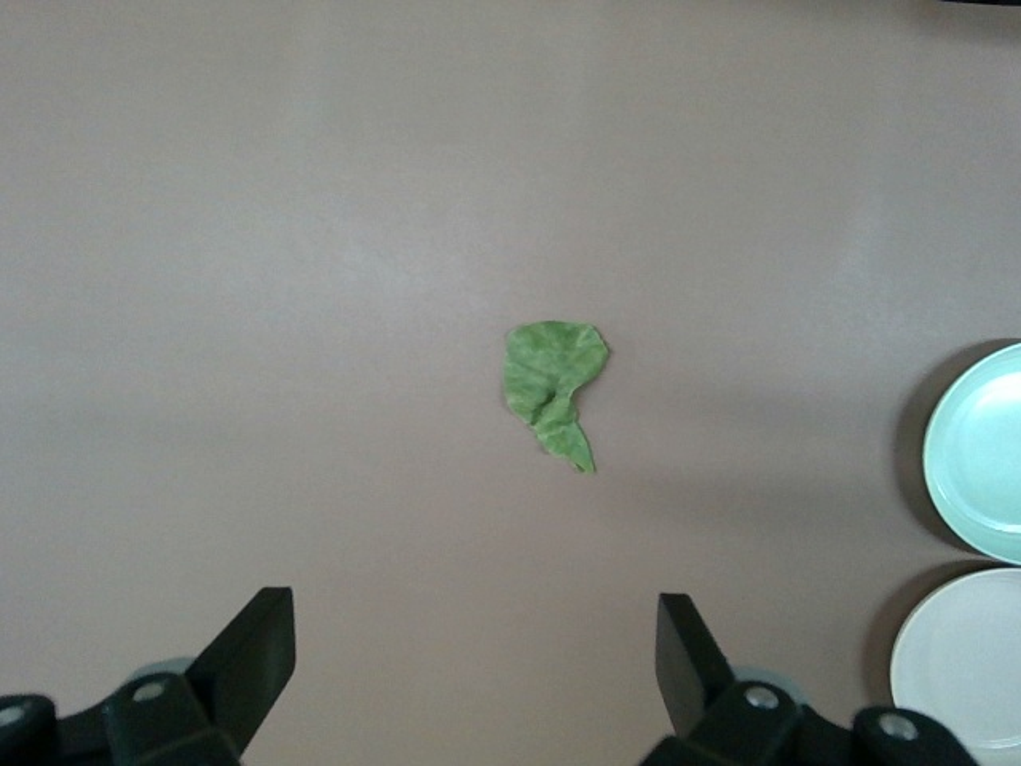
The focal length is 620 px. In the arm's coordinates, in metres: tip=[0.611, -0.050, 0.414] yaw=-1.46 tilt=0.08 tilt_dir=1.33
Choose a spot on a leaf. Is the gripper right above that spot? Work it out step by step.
Leaf: pixel (554, 358)
Spot straight below the gripper: (539, 430)
Error right in the image ≈ 0.015 m
Error up in the image ≈ 0.067 m
Image right, in the arm's axes = (cos(yaw), sin(yaw)) = (cos(-1.46), sin(-1.46)) = (0.111, -0.994)
Image up, in the arm's axes = (-sin(yaw), cos(yaw)) = (0.994, 0.111)
Move = error right · image right + error up · image up = 0.015 · (0.111, -0.994) + 0.067 · (0.994, 0.111) = (0.068, -0.007) m
Goal = tip + move = (0.611, -0.050) + (0.068, -0.007) = (0.679, -0.057) m
Distance to move = √(0.068² + (-0.007)²) = 0.068 m
Lined up (within 0.02 m)? 0.068 ≥ 0.02, so no
